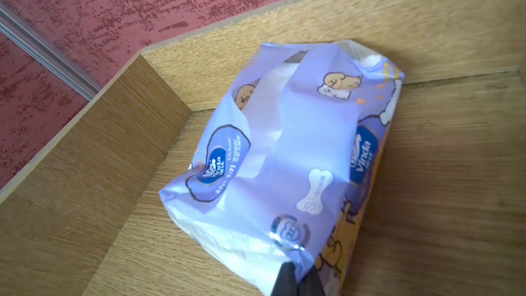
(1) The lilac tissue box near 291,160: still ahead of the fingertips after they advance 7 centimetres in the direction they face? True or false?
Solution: False.
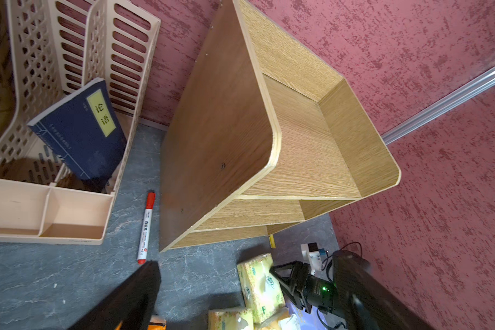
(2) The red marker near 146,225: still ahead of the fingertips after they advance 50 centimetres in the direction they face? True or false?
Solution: False.
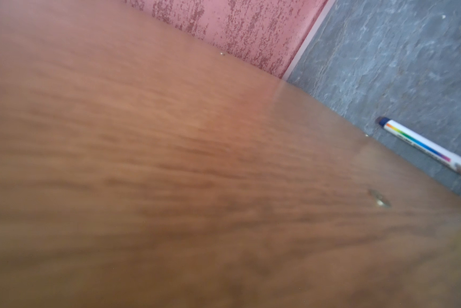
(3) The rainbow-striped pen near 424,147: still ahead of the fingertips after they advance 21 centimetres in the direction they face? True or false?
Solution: False.
